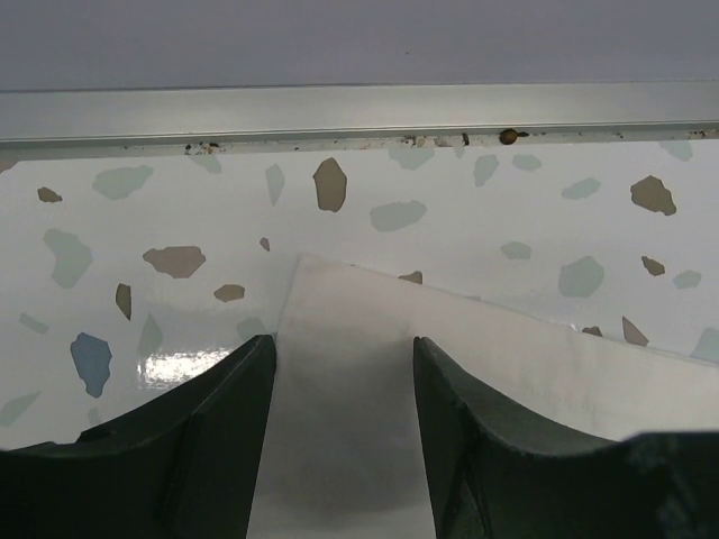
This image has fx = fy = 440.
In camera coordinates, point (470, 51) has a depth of 0.177 m.
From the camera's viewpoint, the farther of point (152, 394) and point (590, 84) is point (590, 84).
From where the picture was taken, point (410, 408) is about 0.153 m away.
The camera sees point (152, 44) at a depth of 0.168 m.
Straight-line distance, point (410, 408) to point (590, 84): 0.161 m.
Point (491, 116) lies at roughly 0.188 m from the camera.
